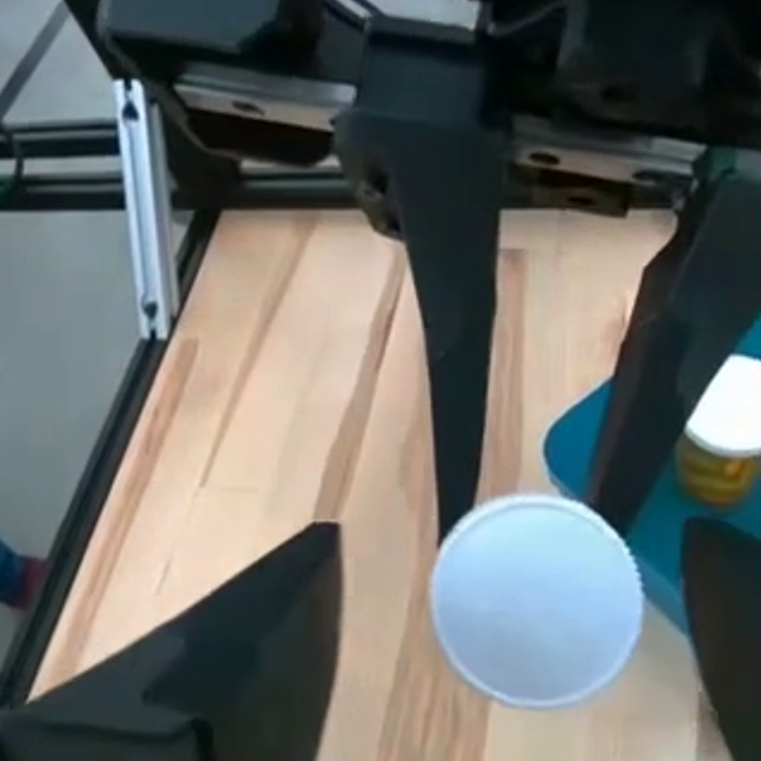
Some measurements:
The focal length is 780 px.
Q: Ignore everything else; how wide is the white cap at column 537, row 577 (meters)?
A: 0.025 m
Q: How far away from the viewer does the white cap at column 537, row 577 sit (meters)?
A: 0.093 m
